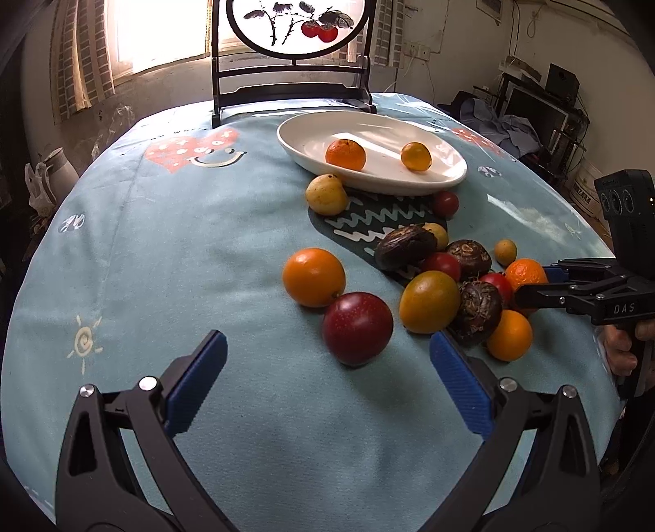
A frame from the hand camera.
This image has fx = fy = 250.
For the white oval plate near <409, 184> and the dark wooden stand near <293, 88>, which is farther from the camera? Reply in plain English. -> Probably the dark wooden stand.
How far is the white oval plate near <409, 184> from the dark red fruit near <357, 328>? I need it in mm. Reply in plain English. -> I'd say 155 mm.
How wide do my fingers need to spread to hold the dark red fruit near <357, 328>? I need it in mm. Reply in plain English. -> 38 mm
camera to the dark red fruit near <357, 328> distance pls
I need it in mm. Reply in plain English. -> The depth is 120 mm.
